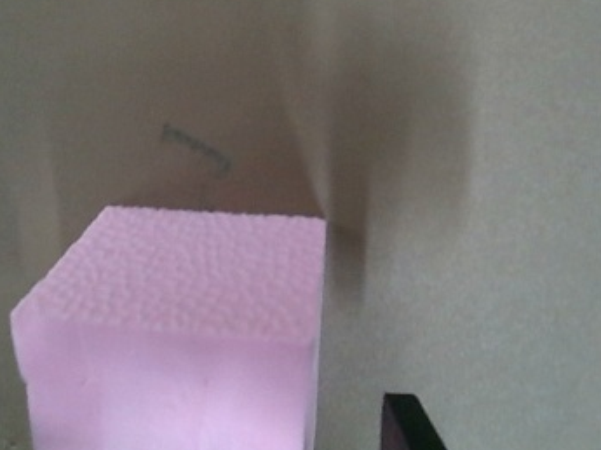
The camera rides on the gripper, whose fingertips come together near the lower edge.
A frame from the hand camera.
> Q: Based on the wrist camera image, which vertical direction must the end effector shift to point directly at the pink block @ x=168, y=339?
Up
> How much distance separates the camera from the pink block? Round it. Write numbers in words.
Thirteen centimetres
